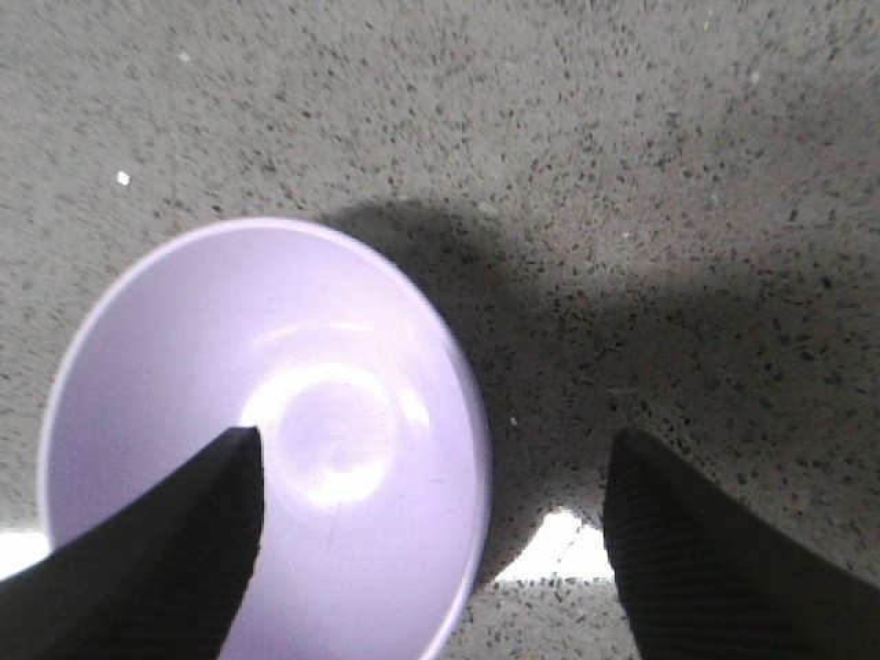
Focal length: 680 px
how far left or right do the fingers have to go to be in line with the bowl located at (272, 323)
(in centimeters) 5.3 centimeters left
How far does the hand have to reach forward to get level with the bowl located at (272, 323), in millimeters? 99 millimeters
